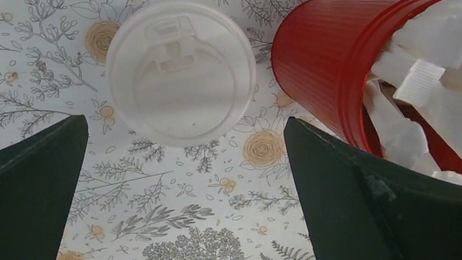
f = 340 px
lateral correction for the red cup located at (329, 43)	Right.
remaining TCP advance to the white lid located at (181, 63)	4.9 cm.
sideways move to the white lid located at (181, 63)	Left 0.3 cm.
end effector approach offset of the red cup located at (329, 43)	7.4 cm.
